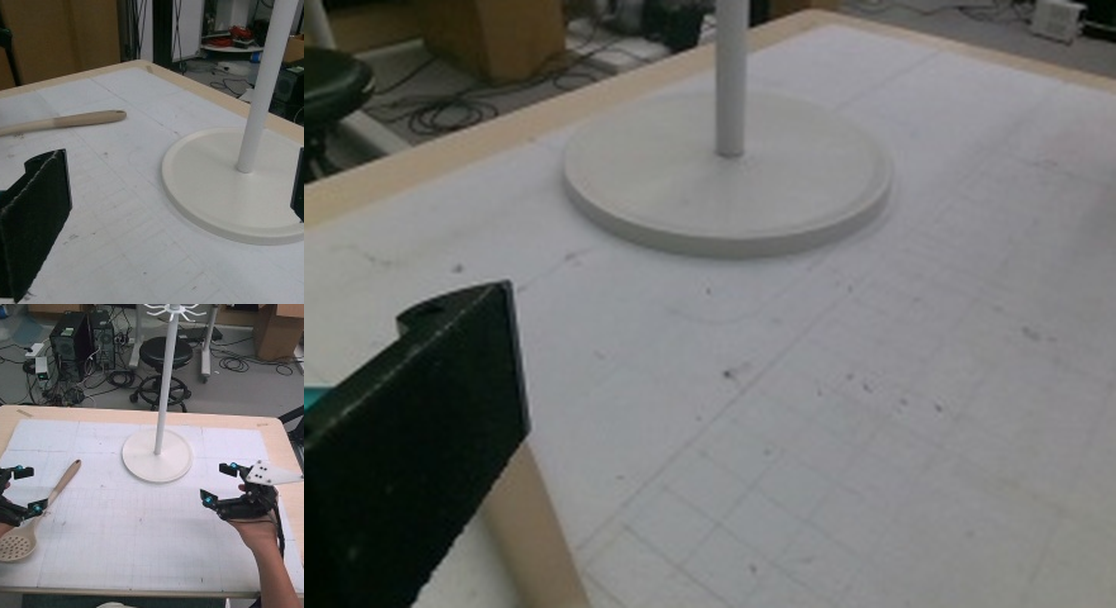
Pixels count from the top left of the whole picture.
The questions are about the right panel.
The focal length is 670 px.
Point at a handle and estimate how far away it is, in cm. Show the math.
Location: (532, 551)
Edge pixels: (505, 565), (564, 541)
Span in pixels = √((564 - 505)² + (565 - 541)²) = 64 px
Physical span ≈ 1.9 cm
Distance = focal length · physical span / span in pixels = 670 · 1.9 / 64 = 19.9 cm
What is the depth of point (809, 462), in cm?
25.0
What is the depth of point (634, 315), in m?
0.313
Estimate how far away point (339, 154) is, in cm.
171.7
